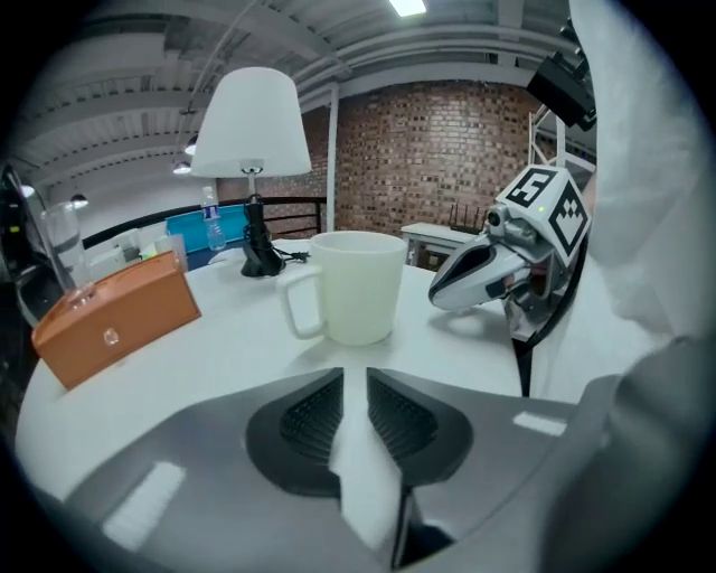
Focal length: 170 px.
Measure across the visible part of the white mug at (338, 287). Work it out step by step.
Actual size ≈ 11.6 cm
Edge pixels: (332, 338), (346, 231)
Size in pixels = √((346 - 332)² + (338 - 231)²) = 108 px
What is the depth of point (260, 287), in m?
0.266
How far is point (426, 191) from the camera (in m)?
1.557
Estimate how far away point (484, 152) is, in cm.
110.6
